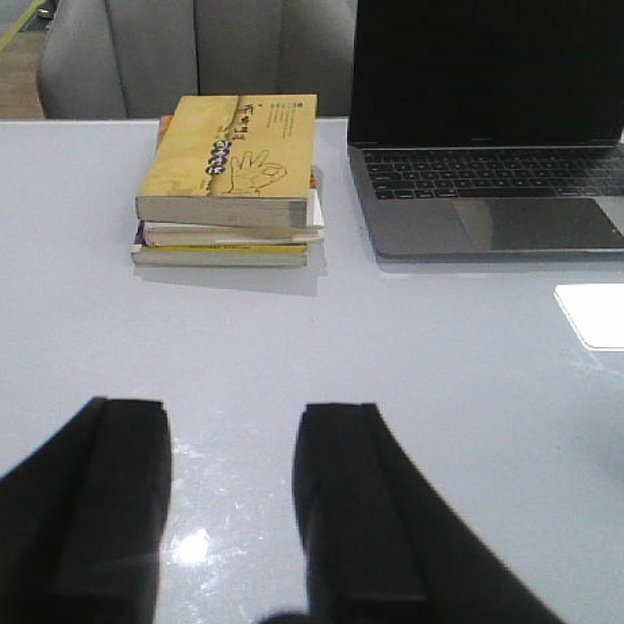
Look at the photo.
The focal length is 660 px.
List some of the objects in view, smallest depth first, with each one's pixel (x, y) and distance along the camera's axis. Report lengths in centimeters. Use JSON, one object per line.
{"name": "yellow book", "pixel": [235, 161], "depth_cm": 59.3}
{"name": "gray chair", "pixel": [119, 58], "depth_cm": 101.4}

